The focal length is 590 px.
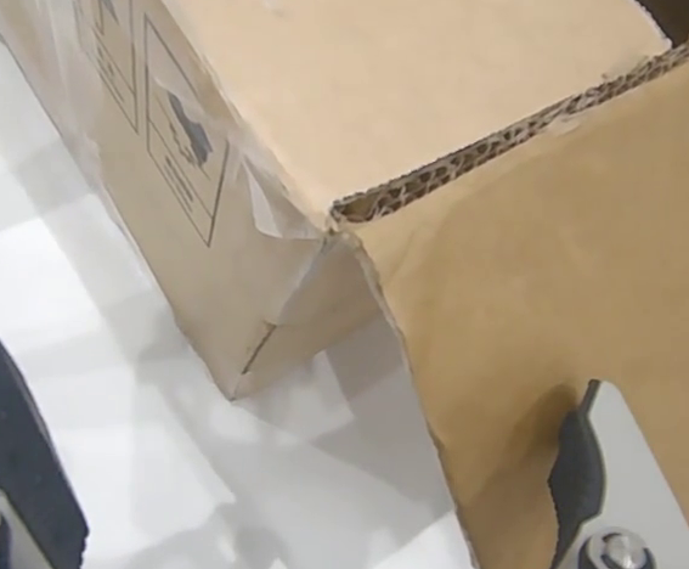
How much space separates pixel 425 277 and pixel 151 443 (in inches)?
6.66

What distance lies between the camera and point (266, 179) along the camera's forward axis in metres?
0.112

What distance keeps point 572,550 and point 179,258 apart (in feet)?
0.490

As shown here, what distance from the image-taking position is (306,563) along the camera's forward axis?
228mm

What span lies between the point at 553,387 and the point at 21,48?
0.820 feet

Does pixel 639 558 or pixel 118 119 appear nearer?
pixel 639 558

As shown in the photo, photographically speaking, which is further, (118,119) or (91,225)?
(91,225)

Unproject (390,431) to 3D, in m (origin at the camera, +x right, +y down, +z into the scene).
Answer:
(0.021, 0.066, 0.261)

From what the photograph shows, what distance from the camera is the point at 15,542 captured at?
73 mm

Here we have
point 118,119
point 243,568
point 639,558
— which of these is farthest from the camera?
point 243,568

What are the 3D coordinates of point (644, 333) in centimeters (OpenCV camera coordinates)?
(6.8, 1.2, 13.8)

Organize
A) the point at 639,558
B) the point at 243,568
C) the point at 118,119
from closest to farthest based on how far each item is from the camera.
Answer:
1. the point at 639,558
2. the point at 118,119
3. the point at 243,568

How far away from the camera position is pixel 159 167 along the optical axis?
16.4cm

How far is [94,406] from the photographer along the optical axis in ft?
0.748

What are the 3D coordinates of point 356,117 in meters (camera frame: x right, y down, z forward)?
(0.002, -0.032, 0.118)

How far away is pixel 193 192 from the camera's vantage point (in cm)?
15.0

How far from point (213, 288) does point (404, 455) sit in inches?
5.08

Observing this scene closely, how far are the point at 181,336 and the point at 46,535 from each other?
163 millimetres

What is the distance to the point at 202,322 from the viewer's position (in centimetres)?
21.1

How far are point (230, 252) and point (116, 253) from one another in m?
0.128

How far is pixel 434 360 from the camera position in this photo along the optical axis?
10.8 cm

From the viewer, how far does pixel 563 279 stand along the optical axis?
0.399 ft

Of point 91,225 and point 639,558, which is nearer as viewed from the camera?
point 639,558
